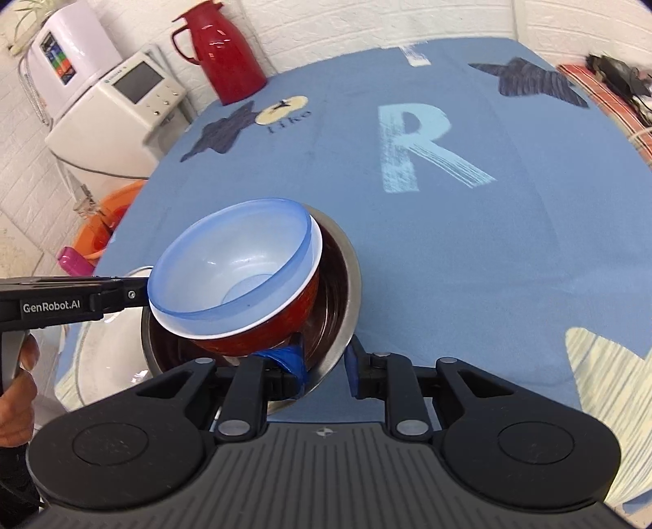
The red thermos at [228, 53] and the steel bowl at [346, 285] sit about 0.740 m from each other.
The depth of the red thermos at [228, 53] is 0.590 m.
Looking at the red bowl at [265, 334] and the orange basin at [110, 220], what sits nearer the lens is the red bowl.
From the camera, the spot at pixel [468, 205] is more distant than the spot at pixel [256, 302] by 0.147 m.
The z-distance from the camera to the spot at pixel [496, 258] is 0.224 m.
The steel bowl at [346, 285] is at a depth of 0.141 m.
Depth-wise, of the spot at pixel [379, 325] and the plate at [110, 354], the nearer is the spot at pixel [379, 325].
